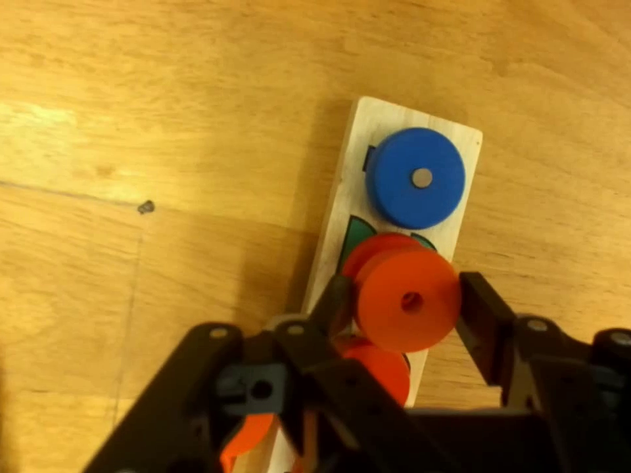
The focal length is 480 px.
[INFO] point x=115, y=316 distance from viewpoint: 7.2 inches
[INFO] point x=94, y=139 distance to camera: 6.9 inches
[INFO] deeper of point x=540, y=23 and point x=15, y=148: Point x=540, y=23
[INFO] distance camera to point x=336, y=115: 7.5 inches
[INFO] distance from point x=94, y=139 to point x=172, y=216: 1.5 inches
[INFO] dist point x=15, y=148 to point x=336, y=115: 4.6 inches
